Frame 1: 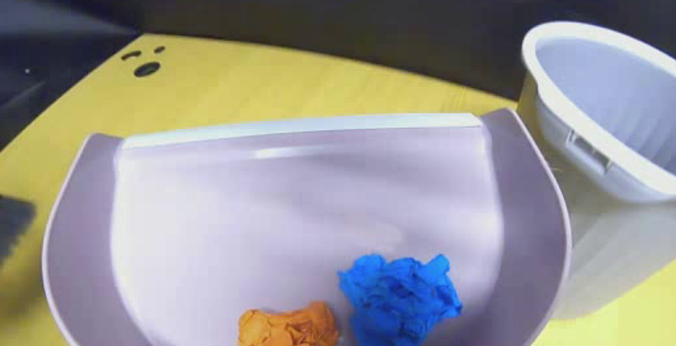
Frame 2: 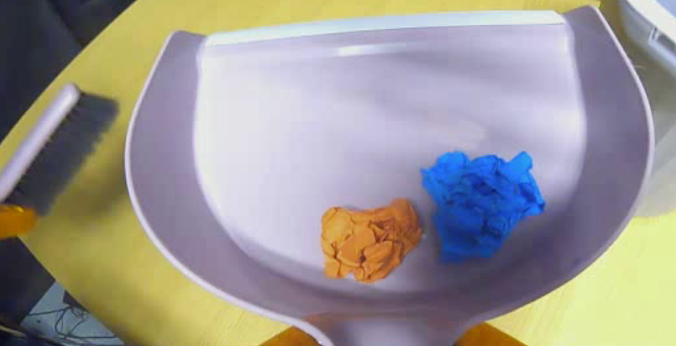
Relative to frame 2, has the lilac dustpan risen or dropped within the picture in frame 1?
Dropped.

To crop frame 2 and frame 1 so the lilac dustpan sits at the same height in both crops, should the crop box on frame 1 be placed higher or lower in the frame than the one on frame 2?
Lower.

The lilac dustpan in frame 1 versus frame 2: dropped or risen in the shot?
Dropped.

